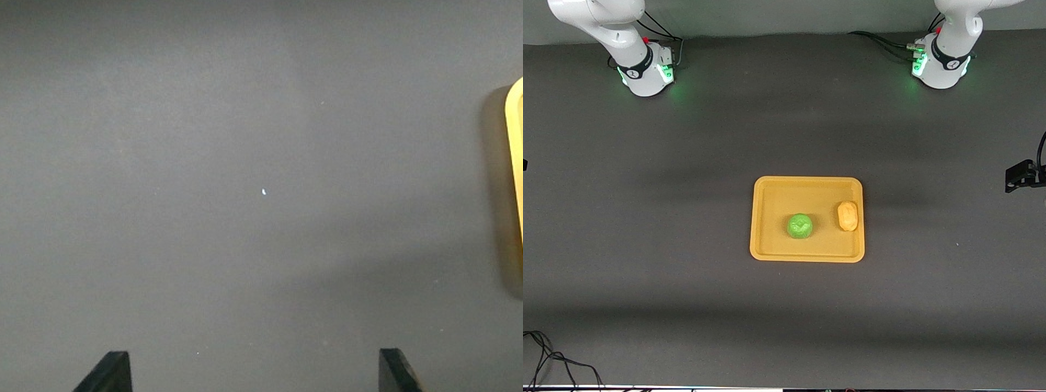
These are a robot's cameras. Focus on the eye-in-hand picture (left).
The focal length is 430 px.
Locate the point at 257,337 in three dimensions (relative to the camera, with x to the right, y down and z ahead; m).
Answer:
(-0.004, 0.178, 0.523)

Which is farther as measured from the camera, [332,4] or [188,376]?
[188,376]

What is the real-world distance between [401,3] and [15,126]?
462mm

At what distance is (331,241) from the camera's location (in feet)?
1.666

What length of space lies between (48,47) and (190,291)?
0.322m

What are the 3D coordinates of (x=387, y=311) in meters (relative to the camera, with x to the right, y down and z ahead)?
(0.158, 0.144, 0.515)

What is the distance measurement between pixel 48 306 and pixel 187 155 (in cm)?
25.4

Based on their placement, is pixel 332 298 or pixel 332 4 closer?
pixel 332 4

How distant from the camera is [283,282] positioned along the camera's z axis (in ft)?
1.689

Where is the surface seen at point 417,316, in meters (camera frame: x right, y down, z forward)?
(0.195, 0.150, 0.515)

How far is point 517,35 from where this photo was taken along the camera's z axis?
1.560 feet

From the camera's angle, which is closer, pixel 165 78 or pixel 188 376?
pixel 165 78

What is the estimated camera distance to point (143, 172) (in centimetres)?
50.5

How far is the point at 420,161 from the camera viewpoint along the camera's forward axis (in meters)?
0.494

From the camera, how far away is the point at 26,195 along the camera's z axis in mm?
512

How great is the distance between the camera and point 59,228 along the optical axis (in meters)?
0.515

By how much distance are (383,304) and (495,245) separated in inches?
6.10

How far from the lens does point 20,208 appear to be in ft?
1.687

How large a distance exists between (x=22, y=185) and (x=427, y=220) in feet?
1.584

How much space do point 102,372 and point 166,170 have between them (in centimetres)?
38.6

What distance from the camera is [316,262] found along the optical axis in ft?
1.676
